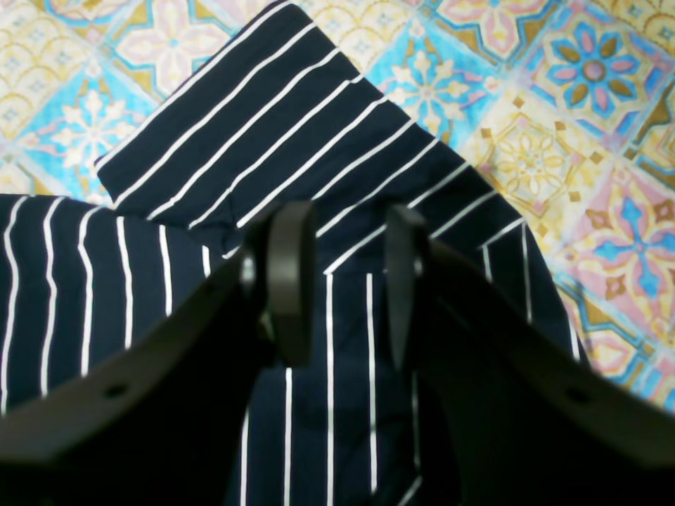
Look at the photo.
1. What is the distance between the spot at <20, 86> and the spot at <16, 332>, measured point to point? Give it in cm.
about 18.3 cm
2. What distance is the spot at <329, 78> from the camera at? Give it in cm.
about 28.0 cm
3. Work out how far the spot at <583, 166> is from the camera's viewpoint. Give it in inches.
about 10.3 in
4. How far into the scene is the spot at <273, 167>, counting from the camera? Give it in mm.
about 270 mm
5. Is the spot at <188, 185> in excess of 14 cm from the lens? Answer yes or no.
yes
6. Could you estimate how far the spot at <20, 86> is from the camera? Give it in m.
about 0.292 m
